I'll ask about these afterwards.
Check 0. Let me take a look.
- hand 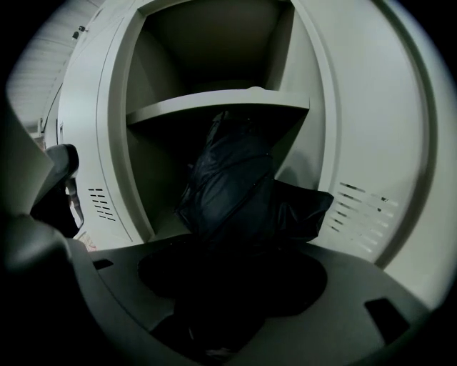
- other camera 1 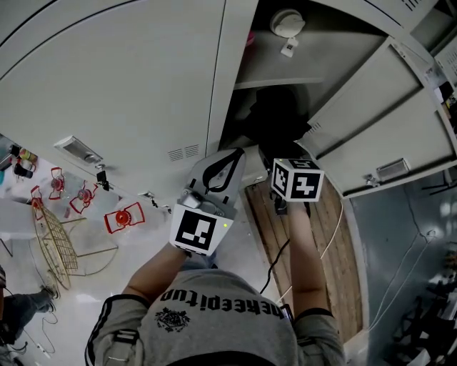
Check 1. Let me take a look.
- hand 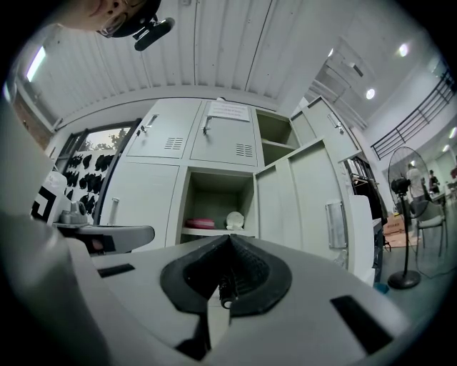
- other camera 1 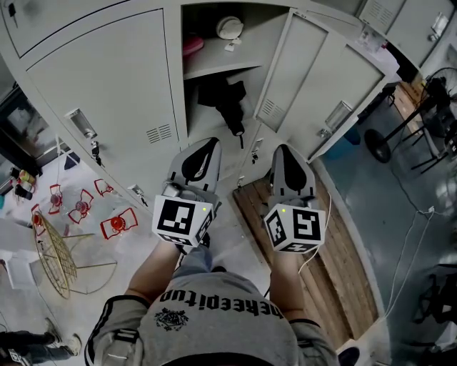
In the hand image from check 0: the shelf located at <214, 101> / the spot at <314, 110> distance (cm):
14.1
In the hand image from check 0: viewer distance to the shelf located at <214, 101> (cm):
11.9
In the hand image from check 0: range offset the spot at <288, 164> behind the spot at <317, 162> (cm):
8.5
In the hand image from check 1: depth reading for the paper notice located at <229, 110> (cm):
52.2
